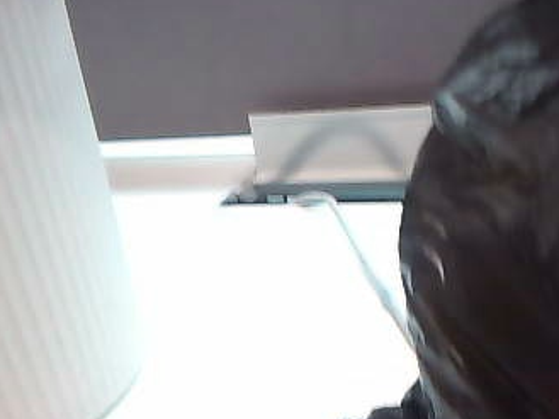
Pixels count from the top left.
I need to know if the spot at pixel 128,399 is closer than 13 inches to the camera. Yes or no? no
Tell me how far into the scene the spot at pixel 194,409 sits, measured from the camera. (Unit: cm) Roughly 42.1 centimetres from the viewpoint.
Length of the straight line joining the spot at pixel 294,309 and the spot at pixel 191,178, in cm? It comes to 31.8 centimetres.
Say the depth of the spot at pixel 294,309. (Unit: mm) About 504 millimetres.
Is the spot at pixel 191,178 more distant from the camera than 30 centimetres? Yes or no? yes
